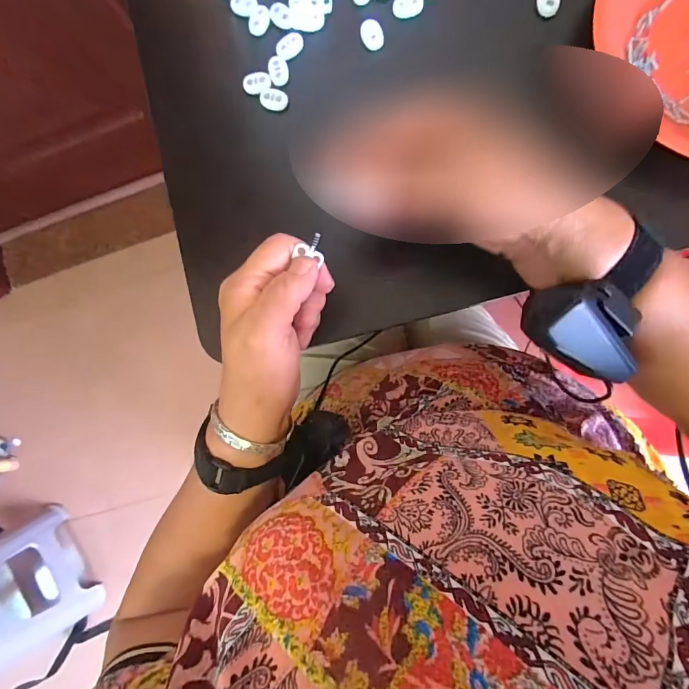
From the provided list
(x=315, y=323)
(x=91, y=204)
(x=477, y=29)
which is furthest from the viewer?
(x=91, y=204)

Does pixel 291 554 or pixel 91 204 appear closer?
pixel 291 554

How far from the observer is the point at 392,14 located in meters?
0.315

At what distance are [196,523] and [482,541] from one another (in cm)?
19.5

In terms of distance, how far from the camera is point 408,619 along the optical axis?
0.553ft

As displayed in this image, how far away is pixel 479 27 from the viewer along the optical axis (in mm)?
306

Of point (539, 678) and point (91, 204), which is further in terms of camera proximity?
point (91, 204)

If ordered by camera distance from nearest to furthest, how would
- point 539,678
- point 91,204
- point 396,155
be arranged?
point 539,678
point 396,155
point 91,204

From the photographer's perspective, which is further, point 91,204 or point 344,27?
point 91,204

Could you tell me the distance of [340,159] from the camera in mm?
241

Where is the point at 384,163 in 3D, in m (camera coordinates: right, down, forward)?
(0.023, -0.104, 0.232)

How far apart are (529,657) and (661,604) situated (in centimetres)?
5.3

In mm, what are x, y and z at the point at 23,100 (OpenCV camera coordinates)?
(-845, -641, 1063)

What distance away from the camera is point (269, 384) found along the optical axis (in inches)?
8.77

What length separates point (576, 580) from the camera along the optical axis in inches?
6.27

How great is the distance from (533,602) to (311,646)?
9.5cm

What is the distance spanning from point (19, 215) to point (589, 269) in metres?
1.569

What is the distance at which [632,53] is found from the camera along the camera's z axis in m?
0.287

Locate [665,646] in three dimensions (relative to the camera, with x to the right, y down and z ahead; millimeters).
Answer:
(107, 101, 133)

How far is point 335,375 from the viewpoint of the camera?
41.5 centimetres

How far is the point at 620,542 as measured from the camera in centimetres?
16.6

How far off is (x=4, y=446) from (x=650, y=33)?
1.623 metres

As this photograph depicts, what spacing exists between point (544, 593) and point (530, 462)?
6.1 centimetres
